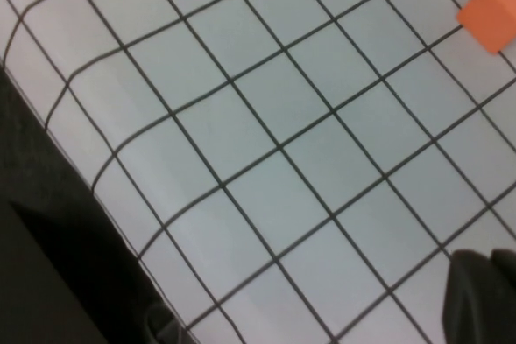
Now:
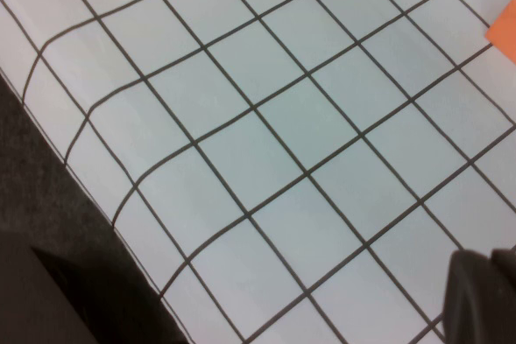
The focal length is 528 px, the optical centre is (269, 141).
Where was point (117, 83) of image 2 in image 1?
[97, 51]
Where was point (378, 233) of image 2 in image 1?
[344, 205]
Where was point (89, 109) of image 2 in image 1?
[70, 77]
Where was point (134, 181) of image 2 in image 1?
[113, 149]
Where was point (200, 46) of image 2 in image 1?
[179, 17]
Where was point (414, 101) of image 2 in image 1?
[385, 79]
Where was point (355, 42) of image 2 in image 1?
[331, 19]
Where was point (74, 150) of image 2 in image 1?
[55, 115]
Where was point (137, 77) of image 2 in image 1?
[117, 46]
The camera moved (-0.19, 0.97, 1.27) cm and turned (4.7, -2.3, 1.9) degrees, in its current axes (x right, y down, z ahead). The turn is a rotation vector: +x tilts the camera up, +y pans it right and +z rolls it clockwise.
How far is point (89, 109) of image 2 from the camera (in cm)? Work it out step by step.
In image 1: (70, 77)
Lens distortion: small
Corrected for the turn = (70, 77) rotated by (-4.7, 2.3, -1.9) degrees = (94, 127)
Disparity in y = 127 − 109 = 18 px
Pixels from centre = 127 − 141 = -14 px
Depth = (focal length × move down − pixels from centre × move ahead) ÷ disparity = (528 × 0.97 − (-14) × 1.27) ÷ 18 = (512.16 − (-17.78)) ÷ 18 = 529.94 ÷ 18 = 29.4 cm
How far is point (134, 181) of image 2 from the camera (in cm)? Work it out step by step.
In image 1: (113, 149)
Lens distortion: small
Corrected for the turn = (113, 149) rotated by (-4.7, 2.3, -1.9) degrees = (136, 197)
Disparity in y = 197 − 181 = 16 px
Pixels from centre = 197 − 141 = 56 px
Depth = (focal length × move down − pixels from centre × move ahead) ÷ disparity = (528 × 0.97 − 56 × 1.27) ÷ 16 = (512.16 − 71.12) ÷ 16 = 441.04 ÷ 16 = 27.6 cm
